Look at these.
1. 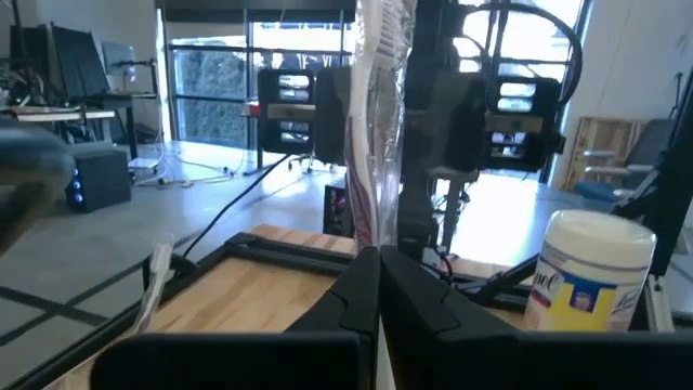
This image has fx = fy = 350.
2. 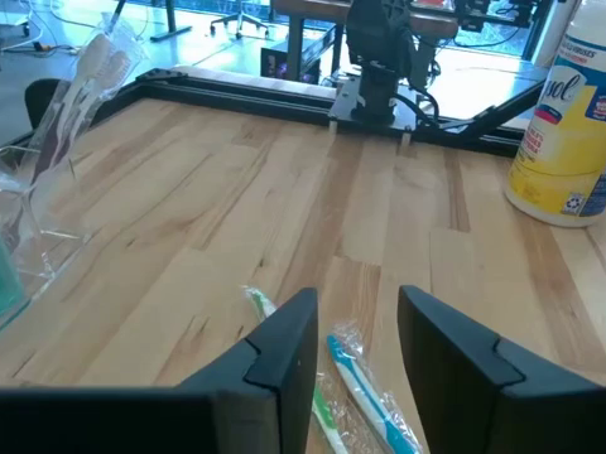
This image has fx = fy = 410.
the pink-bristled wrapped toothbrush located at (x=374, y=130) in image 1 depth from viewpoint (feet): 0.4
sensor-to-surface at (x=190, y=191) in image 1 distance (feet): 12.3
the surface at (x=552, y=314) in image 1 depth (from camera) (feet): 1.4
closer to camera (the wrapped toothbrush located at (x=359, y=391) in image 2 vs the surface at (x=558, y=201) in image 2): wrapped toothbrush located at (x=359, y=391) in image 2
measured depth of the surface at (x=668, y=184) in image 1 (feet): 1.6
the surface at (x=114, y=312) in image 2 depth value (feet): 1.0
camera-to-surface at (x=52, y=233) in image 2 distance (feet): 1.2
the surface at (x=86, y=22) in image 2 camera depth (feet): 13.1
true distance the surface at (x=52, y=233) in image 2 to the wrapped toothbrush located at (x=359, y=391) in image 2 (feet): 1.0
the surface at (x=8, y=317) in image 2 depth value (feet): 1.0
